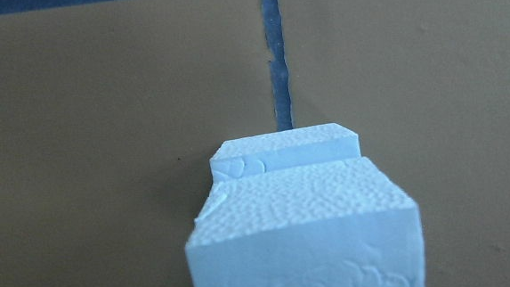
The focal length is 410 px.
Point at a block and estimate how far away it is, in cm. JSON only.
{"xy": [244, 157], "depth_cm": 16.4}
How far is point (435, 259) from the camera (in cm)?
22.8
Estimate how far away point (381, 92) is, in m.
0.224
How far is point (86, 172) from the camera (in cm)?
21.9
